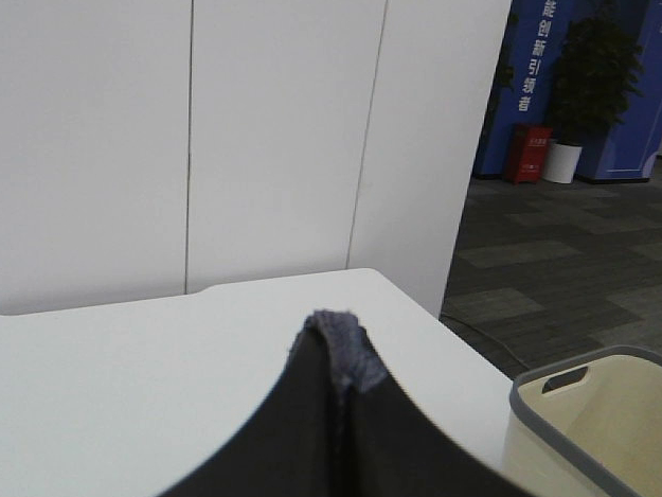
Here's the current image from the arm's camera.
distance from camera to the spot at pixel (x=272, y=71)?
40.5 in
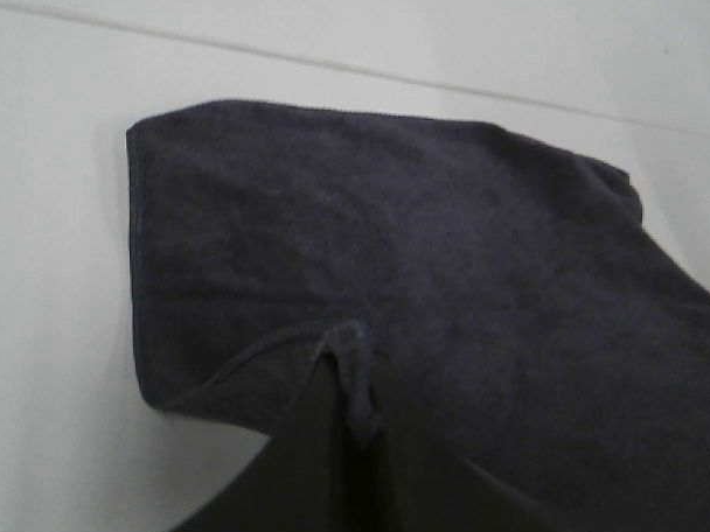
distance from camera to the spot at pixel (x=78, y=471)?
8.4 in
